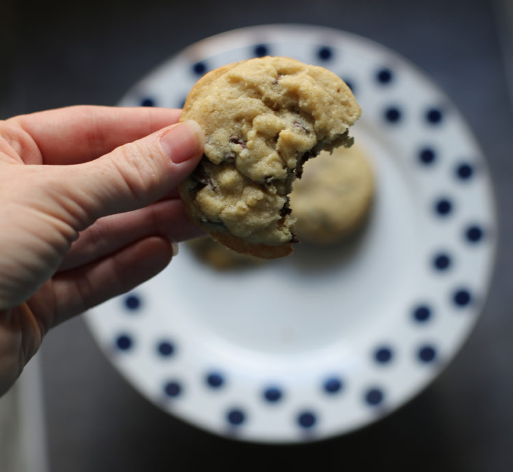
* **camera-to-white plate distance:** 445 millimeters
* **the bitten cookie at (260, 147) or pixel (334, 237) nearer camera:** The bitten cookie at (260, 147)
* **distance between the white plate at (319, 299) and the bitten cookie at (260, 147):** 165 millimeters
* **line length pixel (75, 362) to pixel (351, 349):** 166 millimeters
